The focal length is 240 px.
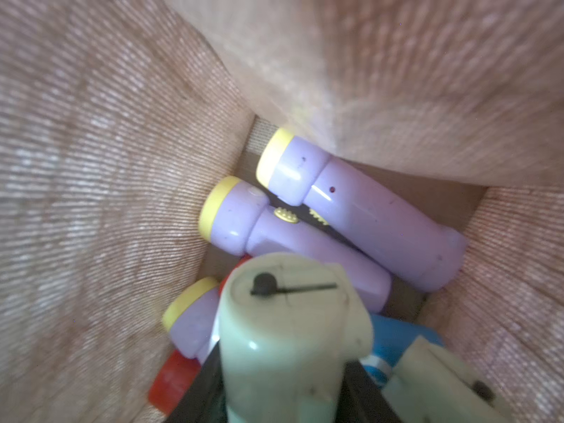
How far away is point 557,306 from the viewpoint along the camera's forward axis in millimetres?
83

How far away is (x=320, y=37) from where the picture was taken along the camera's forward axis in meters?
0.048

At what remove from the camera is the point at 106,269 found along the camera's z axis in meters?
0.101

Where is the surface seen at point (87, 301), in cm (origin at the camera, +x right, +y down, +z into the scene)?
(-8.1, 3.5, 9.9)

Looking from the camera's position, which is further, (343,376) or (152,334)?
(152,334)

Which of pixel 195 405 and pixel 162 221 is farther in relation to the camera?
pixel 162 221

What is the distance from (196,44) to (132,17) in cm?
2.8

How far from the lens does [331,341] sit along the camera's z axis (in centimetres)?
6.4

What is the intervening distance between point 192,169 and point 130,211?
0.038m

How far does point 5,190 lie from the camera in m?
0.060

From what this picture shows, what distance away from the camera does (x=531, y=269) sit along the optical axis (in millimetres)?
94

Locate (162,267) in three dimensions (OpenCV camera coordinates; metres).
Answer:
(-0.071, 0.031, 0.140)

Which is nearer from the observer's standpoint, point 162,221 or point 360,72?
point 360,72

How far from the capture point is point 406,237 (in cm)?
13.4

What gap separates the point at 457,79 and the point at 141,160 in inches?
4.00

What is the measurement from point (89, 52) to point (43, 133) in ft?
0.078

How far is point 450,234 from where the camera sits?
0.443 ft

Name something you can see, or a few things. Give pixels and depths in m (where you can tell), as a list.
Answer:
- blue torch [399,336]
- pale green flashlight [281,330]
- red torch [172,381]: 0.165 m
